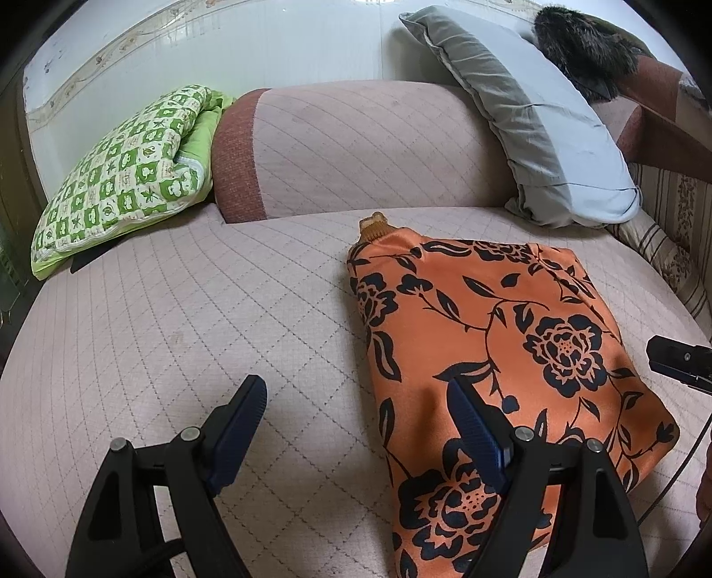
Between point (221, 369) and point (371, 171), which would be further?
point (371, 171)

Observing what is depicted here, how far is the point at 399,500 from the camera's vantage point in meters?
0.11

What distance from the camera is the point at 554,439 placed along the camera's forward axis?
106 millimetres

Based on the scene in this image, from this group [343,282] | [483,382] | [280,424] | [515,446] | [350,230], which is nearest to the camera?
[515,446]

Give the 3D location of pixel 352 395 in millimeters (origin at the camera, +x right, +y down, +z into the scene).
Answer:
(-3, 67, 182)

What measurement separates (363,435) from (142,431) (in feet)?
0.57

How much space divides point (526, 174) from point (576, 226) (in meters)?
0.17

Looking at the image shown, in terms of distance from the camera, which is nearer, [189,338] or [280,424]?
[280,424]

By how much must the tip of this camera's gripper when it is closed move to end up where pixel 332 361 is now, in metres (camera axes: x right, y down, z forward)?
(-0.018, 0.012, 0.073)

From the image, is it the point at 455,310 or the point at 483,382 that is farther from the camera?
the point at 455,310

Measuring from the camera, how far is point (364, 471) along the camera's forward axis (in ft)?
0.47

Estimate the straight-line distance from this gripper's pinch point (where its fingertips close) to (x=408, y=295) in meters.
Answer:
0.07

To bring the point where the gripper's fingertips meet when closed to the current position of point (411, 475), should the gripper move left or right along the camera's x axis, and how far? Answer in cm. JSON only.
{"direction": "right", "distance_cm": 2.7}

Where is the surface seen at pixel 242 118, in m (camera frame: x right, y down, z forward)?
(-0.189, -0.303, 0.343)

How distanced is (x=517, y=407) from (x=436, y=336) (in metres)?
0.06

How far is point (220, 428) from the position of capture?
2.82 inches

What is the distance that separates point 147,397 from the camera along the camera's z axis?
165 mm

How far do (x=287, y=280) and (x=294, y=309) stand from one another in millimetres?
42

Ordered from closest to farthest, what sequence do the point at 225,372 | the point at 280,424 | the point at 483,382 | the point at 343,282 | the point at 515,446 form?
the point at 515,446 < the point at 483,382 < the point at 280,424 < the point at 225,372 < the point at 343,282

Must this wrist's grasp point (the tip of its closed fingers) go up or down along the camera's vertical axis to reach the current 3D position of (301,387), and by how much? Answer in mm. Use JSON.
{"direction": "down", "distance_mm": 28}

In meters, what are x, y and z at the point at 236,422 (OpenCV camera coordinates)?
(-0.040, 0.041, 0.077)

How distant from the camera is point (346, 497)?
0.429 feet

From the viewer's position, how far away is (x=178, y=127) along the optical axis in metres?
0.30

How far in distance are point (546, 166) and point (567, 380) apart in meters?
0.31

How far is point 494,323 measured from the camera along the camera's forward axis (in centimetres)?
15.9

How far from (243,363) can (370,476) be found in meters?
0.13

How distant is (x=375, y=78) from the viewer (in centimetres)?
48.2
